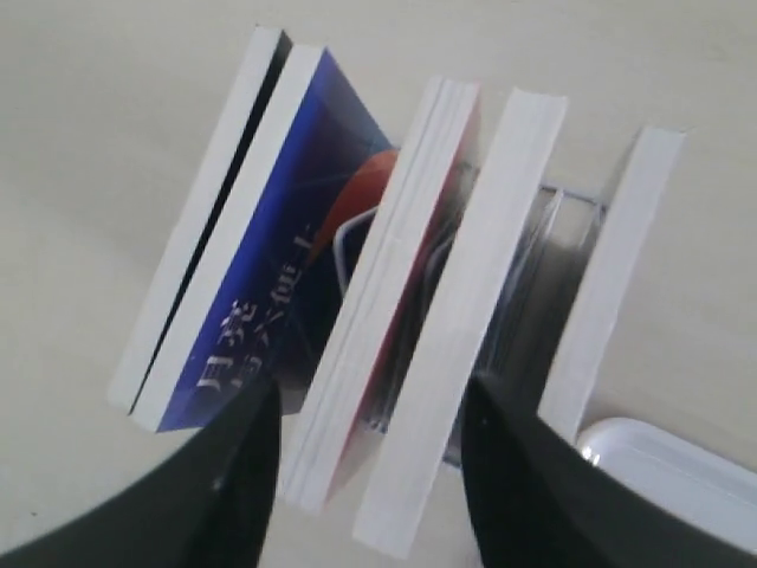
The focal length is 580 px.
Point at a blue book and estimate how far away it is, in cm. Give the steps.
Location: (316, 136)
Opposite edges: (195, 426), (347, 82)
Span in pixels = sqrt((347 - 195)**2 + (426 - 82)**2) = 376 px
True span ~ 13.7 cm
Depth = focal length * true span / span in pixels = 580 * 13.7 / 376 = 21.1 cm
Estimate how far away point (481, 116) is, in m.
0.400
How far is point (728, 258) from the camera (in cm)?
34.6
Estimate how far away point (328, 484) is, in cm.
16.8
